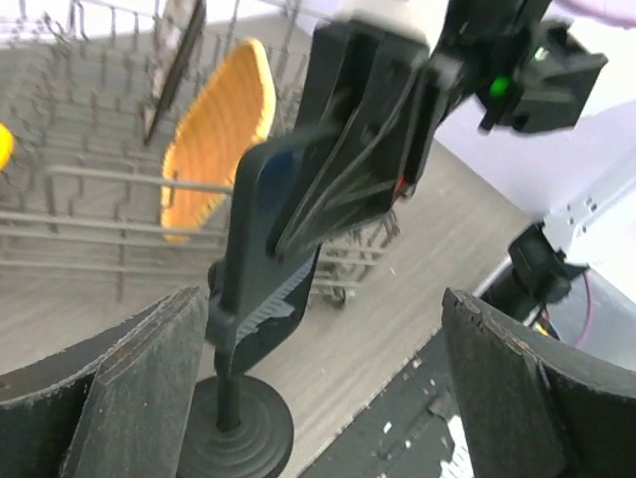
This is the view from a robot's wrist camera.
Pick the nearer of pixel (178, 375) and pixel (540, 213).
Pixel (178, 375), it seems.
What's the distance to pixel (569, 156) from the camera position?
The depth is 81.3 centimetres.
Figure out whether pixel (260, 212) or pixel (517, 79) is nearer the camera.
Pixel (260, 212) sits closer.
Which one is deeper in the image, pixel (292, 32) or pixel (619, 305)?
Pixel (292, 32) is further.
